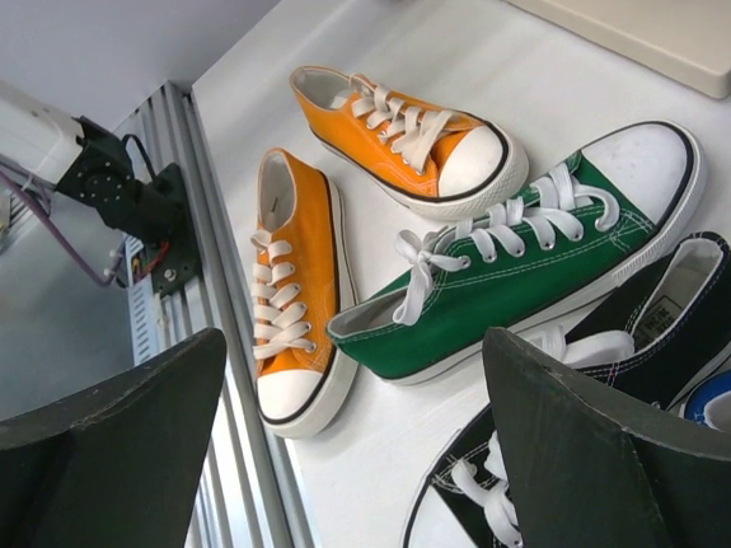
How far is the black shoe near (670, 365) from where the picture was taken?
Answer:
247 millimeters.
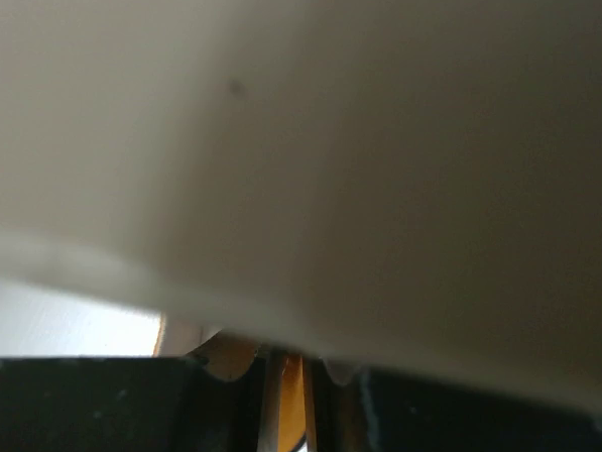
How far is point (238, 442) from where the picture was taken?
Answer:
61 millimeters.
